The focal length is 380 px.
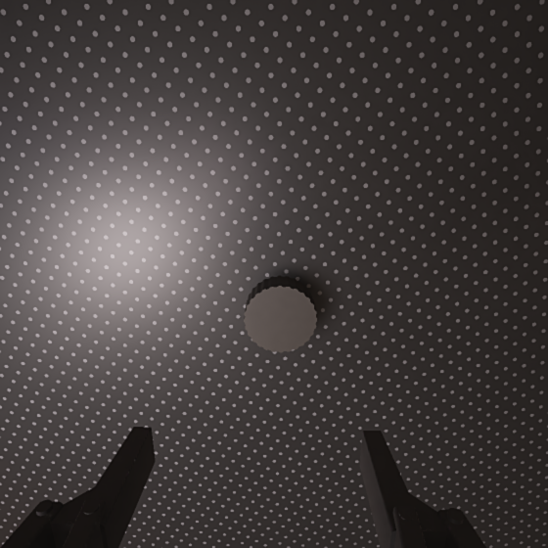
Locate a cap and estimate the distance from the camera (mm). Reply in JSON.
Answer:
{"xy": [280, 314], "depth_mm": 280}

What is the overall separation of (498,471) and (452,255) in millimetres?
223

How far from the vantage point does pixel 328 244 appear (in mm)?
286

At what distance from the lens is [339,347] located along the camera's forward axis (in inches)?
12.38

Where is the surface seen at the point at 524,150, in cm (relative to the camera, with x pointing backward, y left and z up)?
(-26.4, -17.4, 8.6)

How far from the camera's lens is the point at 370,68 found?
0.248 meters

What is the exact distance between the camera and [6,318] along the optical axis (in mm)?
307

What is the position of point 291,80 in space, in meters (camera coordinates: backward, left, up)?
(-0.251, -0.011, 0.128)

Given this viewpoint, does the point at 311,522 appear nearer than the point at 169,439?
No

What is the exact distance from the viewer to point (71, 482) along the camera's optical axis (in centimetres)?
36.3

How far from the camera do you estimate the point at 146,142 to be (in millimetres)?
263

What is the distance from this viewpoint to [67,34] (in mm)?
243

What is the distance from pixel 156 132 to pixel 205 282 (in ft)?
0.372

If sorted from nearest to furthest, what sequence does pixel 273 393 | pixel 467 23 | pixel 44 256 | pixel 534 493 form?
pixel 467 23
pixel 44 256
pixel 273 393
pixel 534 493

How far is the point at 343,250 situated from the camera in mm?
288

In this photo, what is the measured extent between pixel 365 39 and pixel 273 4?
0.062 meters

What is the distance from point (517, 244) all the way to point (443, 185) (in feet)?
0.246

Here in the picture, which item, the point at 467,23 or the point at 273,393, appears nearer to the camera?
the point at 467,23
